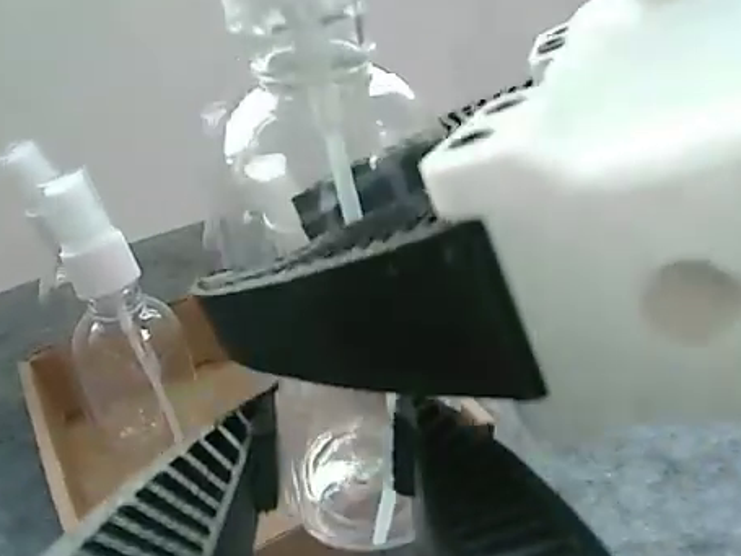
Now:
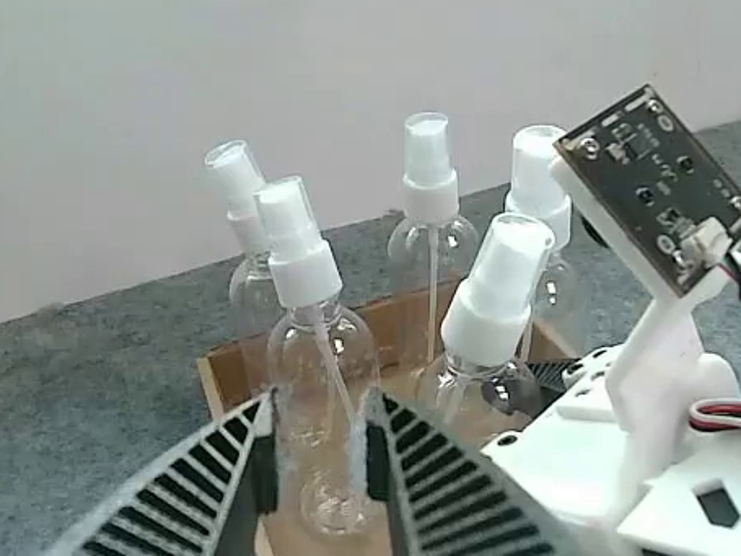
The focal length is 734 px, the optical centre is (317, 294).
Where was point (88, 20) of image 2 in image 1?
out of view
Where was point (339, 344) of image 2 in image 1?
[145, 333]
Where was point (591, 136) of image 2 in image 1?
moved
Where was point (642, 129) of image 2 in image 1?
moved
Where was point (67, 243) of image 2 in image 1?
out of view
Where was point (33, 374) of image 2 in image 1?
out of view
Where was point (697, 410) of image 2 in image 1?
hidden
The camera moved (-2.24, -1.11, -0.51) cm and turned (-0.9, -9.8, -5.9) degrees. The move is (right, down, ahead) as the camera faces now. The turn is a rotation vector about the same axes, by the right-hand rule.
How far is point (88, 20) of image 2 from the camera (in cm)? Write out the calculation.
In image 1: out of view, so can't triangulate
Depth by eye ≈ 40.0 cm
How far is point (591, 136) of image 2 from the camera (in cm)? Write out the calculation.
In image 1: it moved, so can't triangulate
Depth by eye ≈ 15.9 cm
